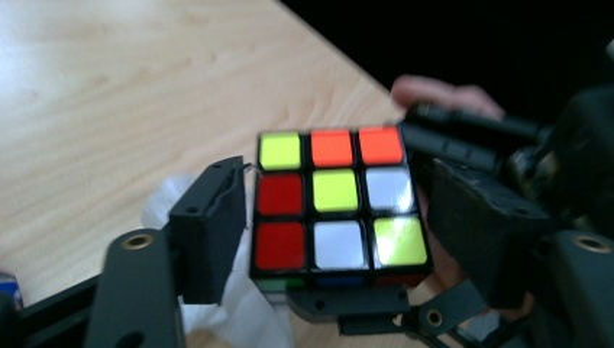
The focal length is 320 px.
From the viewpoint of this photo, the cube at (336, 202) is 10.7 centimetres away.
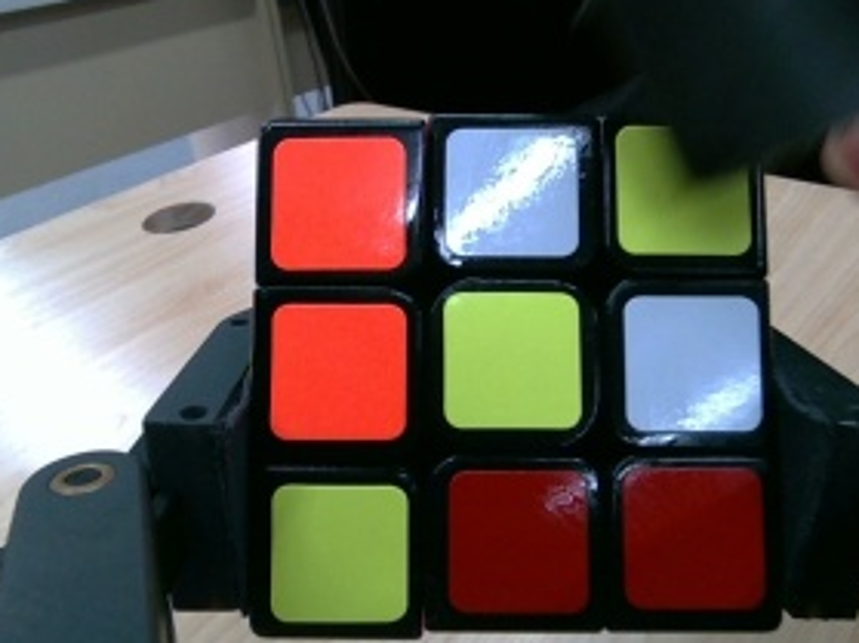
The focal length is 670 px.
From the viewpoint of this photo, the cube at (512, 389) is 7.6 centimetres away.
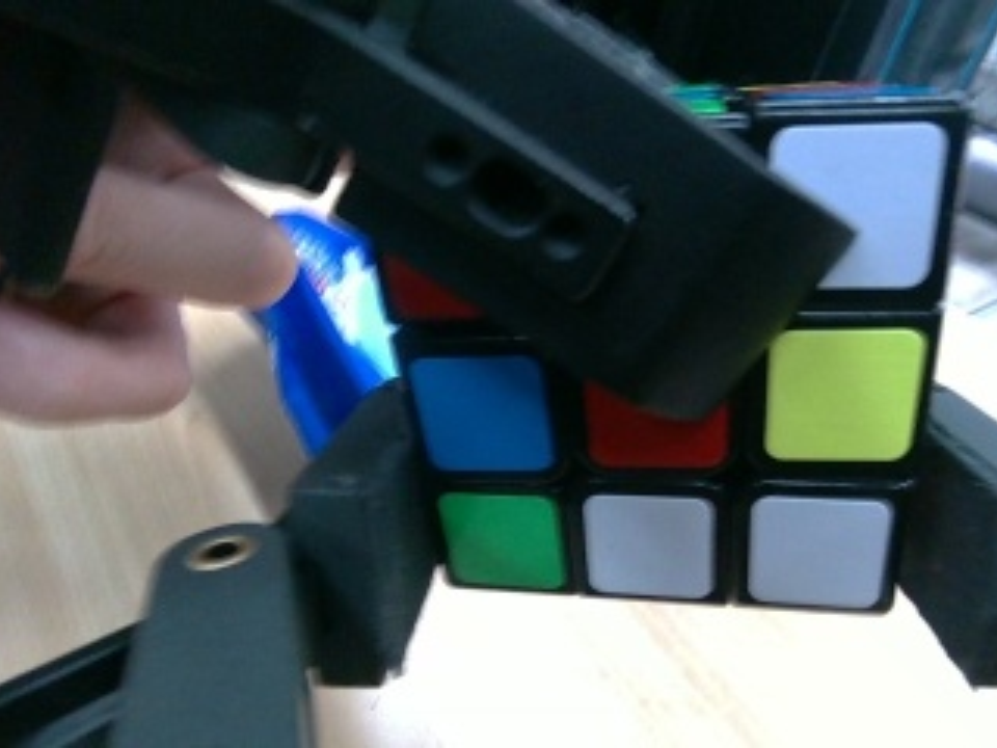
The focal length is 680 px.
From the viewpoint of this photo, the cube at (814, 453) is 7.7 centimetres away.
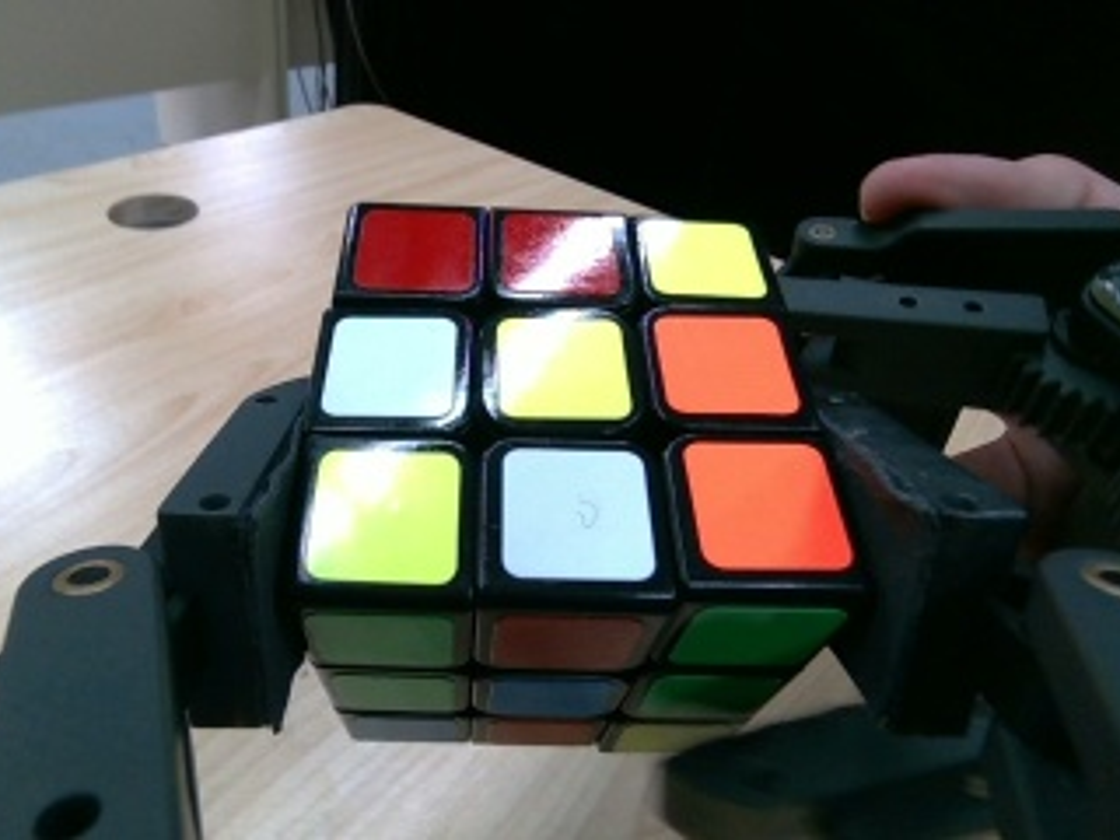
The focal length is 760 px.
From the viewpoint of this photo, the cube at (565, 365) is 8.3 centimetres away.
